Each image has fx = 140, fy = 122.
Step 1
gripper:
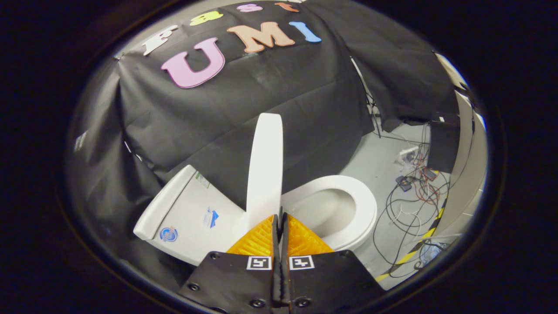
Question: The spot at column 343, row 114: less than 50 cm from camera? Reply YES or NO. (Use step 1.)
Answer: NO

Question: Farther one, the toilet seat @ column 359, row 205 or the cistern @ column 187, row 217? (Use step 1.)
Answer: the toilet seat

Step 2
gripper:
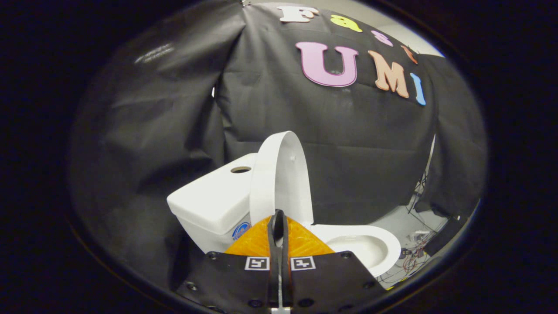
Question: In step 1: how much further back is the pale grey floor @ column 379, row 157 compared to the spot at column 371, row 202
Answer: approx. 64.3 cm

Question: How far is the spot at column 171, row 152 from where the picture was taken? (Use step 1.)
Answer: approx. 54.0 cm

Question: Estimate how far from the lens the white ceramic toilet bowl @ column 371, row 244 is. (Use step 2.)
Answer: approx. 36.5 cm

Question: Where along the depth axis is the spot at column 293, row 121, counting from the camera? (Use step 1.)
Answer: approx. 70.9 cm

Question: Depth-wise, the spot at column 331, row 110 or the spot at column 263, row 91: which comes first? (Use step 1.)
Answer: the spot at column 263, row 91

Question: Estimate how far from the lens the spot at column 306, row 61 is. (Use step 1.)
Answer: approx. 60.6 cm

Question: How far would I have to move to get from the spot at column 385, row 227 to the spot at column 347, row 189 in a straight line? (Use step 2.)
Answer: approx. 60.2 cm

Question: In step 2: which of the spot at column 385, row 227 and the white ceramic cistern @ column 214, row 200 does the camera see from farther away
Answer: the spot at column 385, row 227

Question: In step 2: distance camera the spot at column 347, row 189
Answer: approx. 71.0 cm

